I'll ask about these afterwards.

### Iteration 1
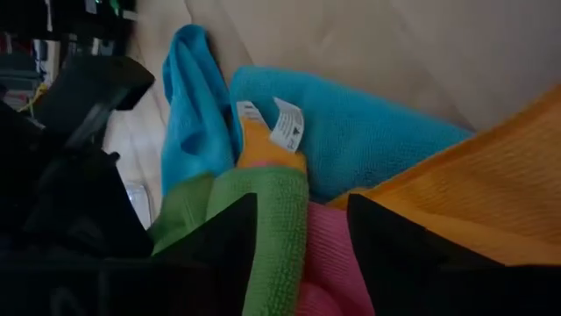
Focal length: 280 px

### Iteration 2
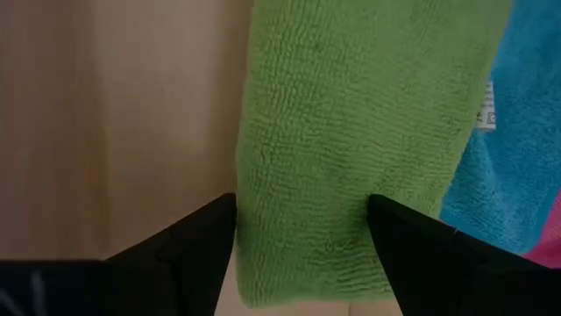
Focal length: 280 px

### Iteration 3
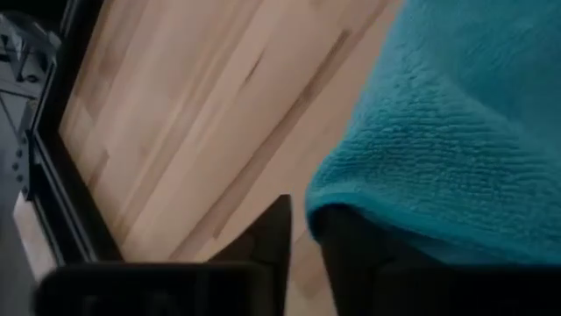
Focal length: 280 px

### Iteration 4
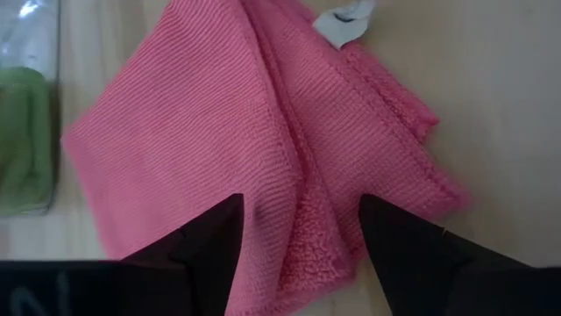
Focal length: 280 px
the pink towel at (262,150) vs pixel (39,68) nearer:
the pink towel at (262,150)
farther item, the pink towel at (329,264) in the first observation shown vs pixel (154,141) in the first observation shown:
pixel (154,141) in the first observation shown
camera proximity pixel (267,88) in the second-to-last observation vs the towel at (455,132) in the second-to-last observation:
the towel at (455,132) in the second-to-last observation
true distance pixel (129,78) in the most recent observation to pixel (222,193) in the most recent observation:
3 inches
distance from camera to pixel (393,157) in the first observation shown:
5 inches
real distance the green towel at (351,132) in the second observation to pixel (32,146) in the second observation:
4 inches
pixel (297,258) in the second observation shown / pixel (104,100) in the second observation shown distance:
3 inches
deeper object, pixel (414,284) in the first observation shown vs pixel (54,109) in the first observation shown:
pixel (54,109) in the first observation shown
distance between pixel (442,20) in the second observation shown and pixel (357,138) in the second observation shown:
2 inches
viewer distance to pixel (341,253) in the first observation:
5 inches
